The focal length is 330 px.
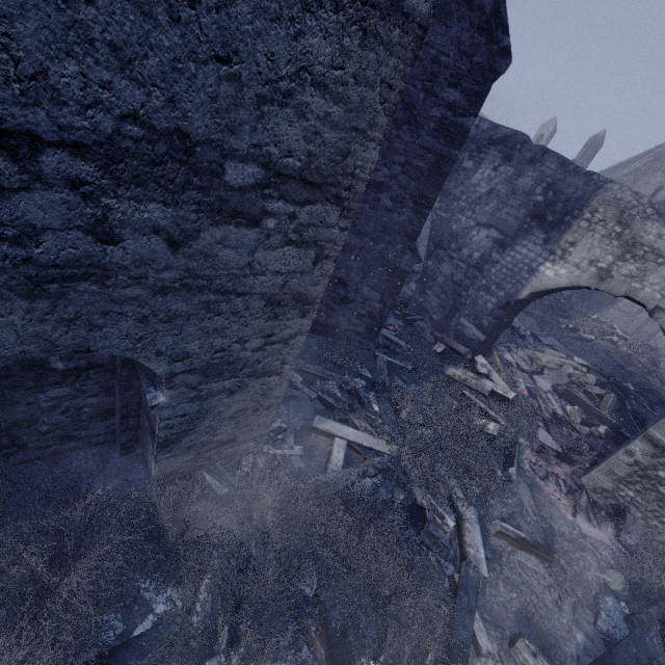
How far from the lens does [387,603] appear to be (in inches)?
123

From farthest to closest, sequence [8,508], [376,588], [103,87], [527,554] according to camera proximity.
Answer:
[527,554], [376,588], [8,508], [103,87]

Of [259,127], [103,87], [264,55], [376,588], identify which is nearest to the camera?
[103,87]

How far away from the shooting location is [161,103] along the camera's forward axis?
143 cm

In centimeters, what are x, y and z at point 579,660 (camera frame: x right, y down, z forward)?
(263, 349, 354)

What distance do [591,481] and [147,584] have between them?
21.8ft

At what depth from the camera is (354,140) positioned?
81.4 inches

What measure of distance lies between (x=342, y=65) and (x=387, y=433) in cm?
424

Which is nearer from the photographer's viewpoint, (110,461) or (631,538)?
(110,461)

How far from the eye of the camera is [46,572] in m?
2.30

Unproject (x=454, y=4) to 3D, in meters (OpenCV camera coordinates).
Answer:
(1.48, -3.99, 4.04)

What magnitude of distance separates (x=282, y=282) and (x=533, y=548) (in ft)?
15.4

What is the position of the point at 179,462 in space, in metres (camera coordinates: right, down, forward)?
(-1.47, 1.25, 3.18)

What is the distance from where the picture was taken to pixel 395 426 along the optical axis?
5.07 meters

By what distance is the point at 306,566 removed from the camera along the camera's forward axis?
304 centimetres

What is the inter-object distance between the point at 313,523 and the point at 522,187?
22.6 feet

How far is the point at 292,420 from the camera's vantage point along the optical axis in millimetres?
4664

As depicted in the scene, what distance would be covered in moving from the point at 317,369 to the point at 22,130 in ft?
14.8

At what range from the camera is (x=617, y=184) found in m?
5.63

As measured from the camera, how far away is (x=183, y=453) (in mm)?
3127

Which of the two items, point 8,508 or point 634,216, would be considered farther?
point 634,216

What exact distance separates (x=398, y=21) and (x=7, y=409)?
12.7ft

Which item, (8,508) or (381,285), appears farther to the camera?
(381,285)
